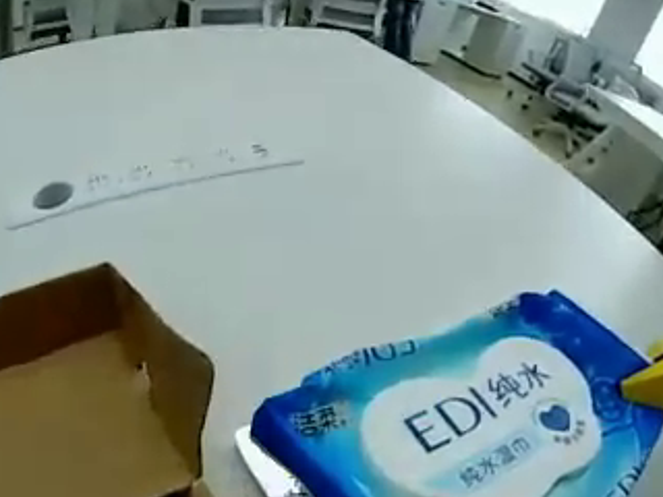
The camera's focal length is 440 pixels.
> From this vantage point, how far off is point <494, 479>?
12.8 centimetres or so.
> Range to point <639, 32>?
The camera is 336.1 centimetres from point <639, 32>.
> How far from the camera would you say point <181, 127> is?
That's 46.0 centimetres.
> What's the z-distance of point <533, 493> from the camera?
The depth is 12.3 centimetres.
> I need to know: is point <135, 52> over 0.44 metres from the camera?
yep
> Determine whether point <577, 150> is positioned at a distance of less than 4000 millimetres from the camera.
yep
